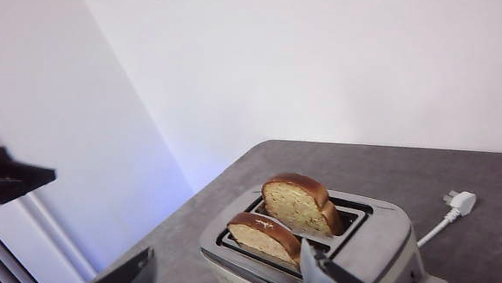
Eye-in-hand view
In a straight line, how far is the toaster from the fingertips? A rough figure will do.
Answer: 29 cm
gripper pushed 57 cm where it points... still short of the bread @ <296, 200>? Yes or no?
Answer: No
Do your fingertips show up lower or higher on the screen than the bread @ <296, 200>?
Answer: Lower
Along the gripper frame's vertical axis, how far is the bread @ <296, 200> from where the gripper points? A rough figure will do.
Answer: 12 cm down
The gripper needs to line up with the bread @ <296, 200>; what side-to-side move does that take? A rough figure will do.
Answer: 8 cm to the right
